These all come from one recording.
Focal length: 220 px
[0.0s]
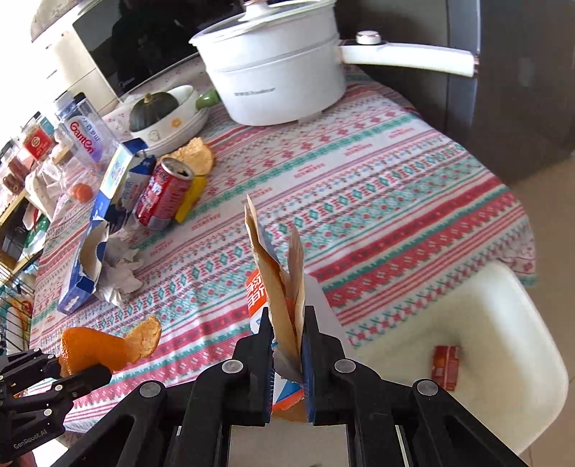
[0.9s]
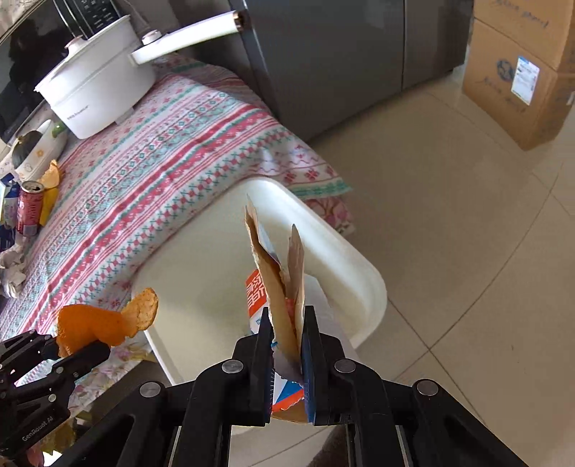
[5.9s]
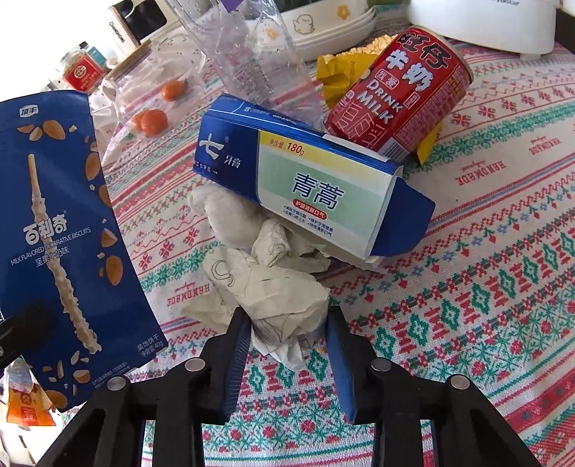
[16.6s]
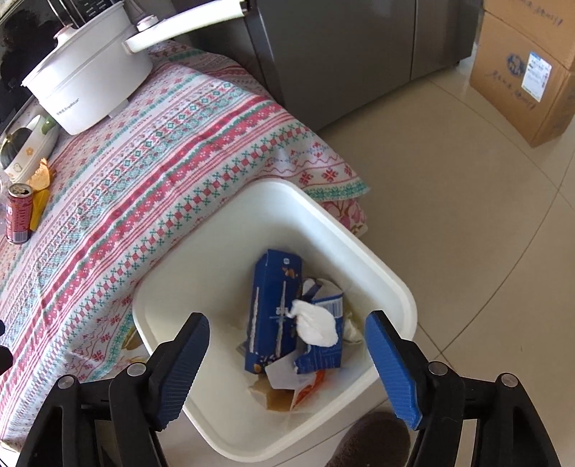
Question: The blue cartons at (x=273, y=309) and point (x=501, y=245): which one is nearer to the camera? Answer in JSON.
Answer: {"result": "blue cartons at (x=273, y=309)"}

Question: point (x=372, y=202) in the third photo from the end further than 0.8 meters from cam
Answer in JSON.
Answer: {"result": false}

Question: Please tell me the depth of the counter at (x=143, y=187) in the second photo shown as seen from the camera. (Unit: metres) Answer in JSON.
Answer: {"result_m": 0.272}

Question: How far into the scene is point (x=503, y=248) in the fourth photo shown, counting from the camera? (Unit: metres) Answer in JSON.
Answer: {"result_m": 0.398}

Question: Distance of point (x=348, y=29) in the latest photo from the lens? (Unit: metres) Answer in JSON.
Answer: {"result_m": 0.362}

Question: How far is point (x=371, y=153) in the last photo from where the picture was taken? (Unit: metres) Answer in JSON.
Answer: {"result_m": 0.534}

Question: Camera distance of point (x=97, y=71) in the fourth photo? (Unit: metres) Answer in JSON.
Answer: {"result_m": 0.252}

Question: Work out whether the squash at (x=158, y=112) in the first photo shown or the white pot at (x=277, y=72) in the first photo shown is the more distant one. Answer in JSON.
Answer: {"result": "squash"}

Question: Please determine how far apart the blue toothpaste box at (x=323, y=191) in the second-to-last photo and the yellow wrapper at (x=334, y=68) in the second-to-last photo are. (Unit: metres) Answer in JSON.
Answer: {"result_m": 0.113}

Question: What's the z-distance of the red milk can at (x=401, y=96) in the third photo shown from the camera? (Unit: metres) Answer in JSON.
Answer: {"result_m": 0.102}

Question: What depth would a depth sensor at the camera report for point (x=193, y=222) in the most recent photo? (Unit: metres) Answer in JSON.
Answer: {"result_m": 0.226}

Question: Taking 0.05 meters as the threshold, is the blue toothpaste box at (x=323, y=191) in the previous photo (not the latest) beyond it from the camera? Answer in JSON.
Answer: {"result": true}

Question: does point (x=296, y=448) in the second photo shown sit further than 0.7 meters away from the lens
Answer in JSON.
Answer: {"result": false}

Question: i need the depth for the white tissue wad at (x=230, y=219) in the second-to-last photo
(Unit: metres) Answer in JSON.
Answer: {"result_m": 0.145}

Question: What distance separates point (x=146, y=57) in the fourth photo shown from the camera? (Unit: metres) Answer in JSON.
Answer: {"result_m": 0.325}

